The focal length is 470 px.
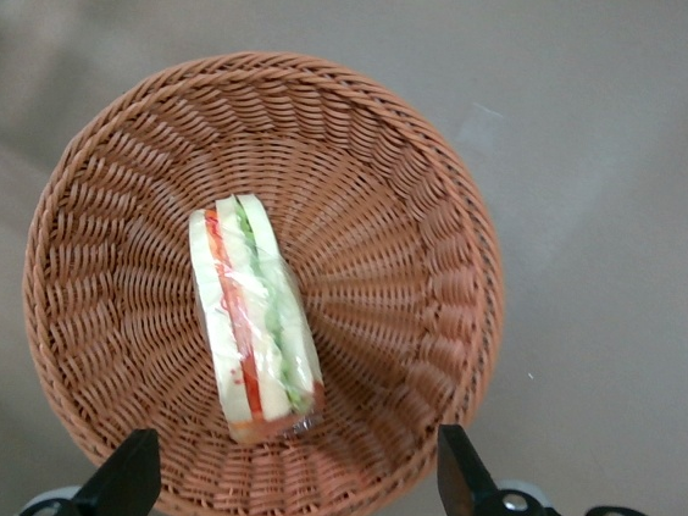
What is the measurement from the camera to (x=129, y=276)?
32.8 centimetres

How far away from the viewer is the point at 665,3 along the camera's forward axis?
32.4 cm

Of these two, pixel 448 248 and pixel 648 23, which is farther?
pixel 648 23

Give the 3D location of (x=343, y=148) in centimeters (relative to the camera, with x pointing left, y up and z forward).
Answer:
(0.1, 7.5, 32.3)

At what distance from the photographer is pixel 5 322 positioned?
345 mm

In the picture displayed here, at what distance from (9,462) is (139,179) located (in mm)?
241

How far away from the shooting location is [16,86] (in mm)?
336

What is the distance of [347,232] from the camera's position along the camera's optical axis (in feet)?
1.053

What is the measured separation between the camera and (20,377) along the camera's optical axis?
347 mm

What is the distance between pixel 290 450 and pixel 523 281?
20.2 centimetres

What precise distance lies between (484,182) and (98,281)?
27.7 cm

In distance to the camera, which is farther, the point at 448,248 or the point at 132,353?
the point at 132,353

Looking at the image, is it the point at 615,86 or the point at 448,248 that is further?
the point at 615,86

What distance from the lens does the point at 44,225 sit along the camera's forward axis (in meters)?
0.283

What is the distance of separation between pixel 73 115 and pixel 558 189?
34.9 cm

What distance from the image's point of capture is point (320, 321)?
0.324 metres

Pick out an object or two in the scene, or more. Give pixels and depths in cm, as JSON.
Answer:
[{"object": "sandwich", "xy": [256, 321], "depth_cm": 24.4}, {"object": "basket", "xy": [423, 206], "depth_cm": 30.8}]

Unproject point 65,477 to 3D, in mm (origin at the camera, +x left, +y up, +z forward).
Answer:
(211, -167, 350)
